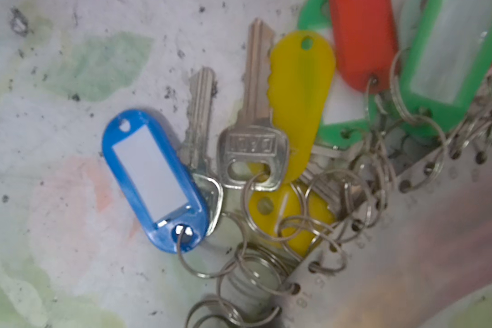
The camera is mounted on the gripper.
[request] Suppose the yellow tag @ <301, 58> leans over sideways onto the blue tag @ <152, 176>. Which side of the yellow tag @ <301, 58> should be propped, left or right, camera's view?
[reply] left
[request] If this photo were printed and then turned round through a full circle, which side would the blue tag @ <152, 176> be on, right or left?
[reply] left
